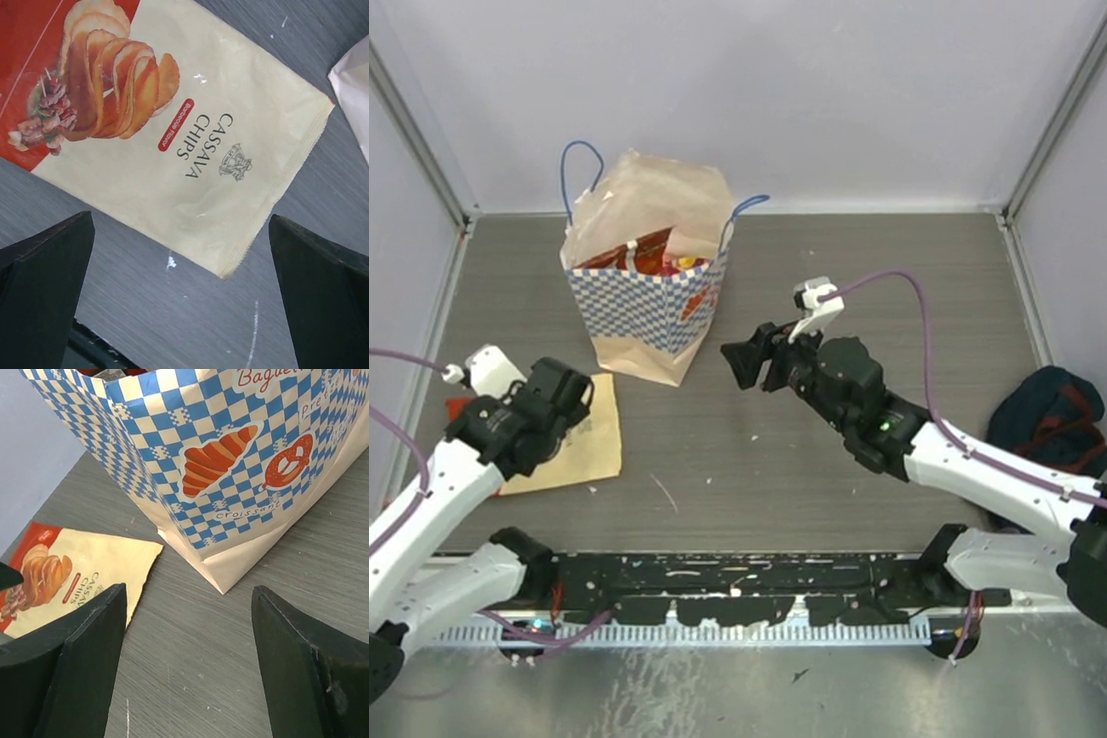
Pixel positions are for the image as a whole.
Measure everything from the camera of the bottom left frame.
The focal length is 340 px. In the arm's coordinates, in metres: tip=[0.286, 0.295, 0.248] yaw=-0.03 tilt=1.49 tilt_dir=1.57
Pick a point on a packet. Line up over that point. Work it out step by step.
Packet: at (87, 570)
Where the gripper would land: (284, 696)
Offset right in the image ≈ -0.260 m
Offset up in the image ≈ 0.195 m
Image right, in the arm's axes = (cos(yaw), sin(yaw)) = (cos(-0.03), sin(-0.03)) = (1.000, -0.030)
Image up, in the arm's axes = (-sin(yaw), cos(yaw)) = (0.030, 1.000)
Move = offset right × image right + offset up × image up = -0.260 × (1.000, -0.030) + 0.195 × (0.030, 1.000) = (-0.254, 0.203) m
New position = tip + move = (0.286, 0.295) + (-0.254, 0.203) = (0.032, 0.498) m
Distance to move = √((-0.254)² + 0.203²) = 0.325 m
Lined up before the move (within 0.02 m)? 0.325 ≥ 0.02, so no
